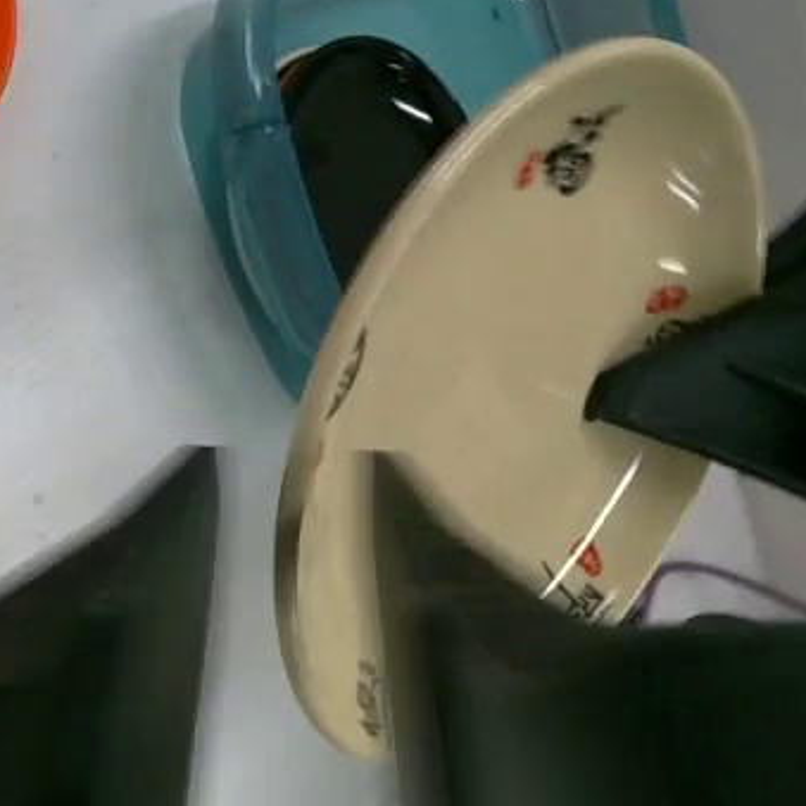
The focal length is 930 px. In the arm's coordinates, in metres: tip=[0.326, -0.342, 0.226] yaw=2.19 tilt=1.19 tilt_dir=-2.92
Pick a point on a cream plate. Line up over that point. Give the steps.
Cream plate: pixel (590, 219)
Spot straight below the gripper: (288, 466)
Offset right in the picture ≈ 0.067 m
Offset up in the picture ≈ 0.051 m
Picture right, in the arm's axes = (cos(yaw), sin(yaw)) = (cos(2.19), sin(2.19)) = (-0.580, 0.814)
Picture up, in the arm's axes = (-sin(yaw), cos(yaw)) = (-0.814, -0.580)
Move = offset right × picture right + offset up × picture up = 0.067 × (-0.580, 0.814) + 0.051 × (-0.814, -0.580) = (-0.080, 0.025) m
Goal = tip + move = (0.326, -0.342) + (-0.080, 0.025) = (0.246, -0.317) m
Distance to move = √((-0.080)² + 0.025²) = 0.084 m
Lined up before moving (within 0.02 m)? 0.084 ≥ 0.02, so no
